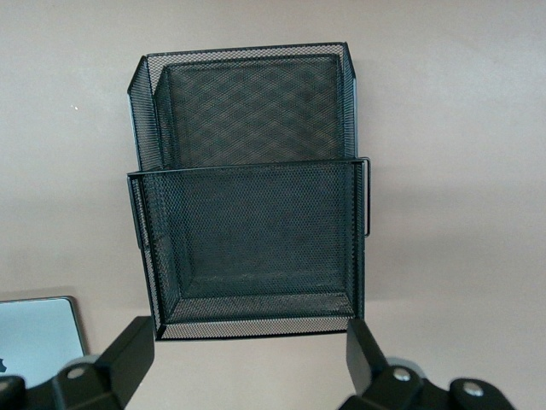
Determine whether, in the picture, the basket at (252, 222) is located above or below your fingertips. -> Above
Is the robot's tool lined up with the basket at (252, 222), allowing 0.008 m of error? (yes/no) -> No
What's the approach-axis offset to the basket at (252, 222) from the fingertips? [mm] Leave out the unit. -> 343
